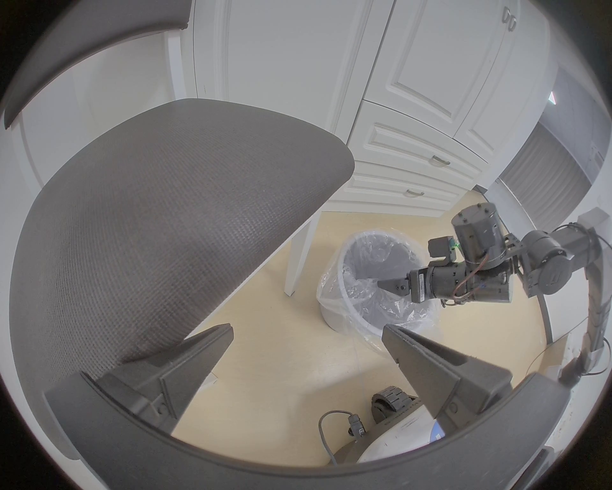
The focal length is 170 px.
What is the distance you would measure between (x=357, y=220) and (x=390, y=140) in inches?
14.24

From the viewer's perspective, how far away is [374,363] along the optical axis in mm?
410

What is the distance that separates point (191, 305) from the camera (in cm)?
5.6

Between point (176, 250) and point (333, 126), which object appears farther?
point (333, 126)

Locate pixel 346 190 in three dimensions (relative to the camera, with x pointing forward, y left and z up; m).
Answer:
(0.605, -0.159, 0.210)

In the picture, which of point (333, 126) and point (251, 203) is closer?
point (251, 203)

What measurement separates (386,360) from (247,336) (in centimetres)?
42.6

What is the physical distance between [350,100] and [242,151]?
0.407 meters

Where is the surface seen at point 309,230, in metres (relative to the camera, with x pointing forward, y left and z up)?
(0.232, -0.006, 0.022)

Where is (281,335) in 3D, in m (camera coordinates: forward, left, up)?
(0.424, 0.068, -0.251)

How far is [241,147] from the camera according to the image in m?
0.104

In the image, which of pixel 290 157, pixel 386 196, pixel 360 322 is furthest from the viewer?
pixel 386 196

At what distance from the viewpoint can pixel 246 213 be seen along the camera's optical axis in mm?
73

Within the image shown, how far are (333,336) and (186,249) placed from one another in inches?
19.15

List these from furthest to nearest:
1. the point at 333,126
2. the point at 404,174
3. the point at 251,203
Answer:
the point at 404,174 > the point at 333,126 > the point at 251,203

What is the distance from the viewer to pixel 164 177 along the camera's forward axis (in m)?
0.077

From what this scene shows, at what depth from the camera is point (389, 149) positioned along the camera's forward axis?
451 millimetres

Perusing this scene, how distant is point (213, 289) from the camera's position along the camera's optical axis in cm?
6.2

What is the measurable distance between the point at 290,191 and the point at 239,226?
0.035m

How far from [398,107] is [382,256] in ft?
1.370

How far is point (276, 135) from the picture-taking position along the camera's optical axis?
0.123 meters

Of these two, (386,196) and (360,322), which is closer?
(360,322)

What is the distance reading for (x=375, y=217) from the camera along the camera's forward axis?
2.447ft
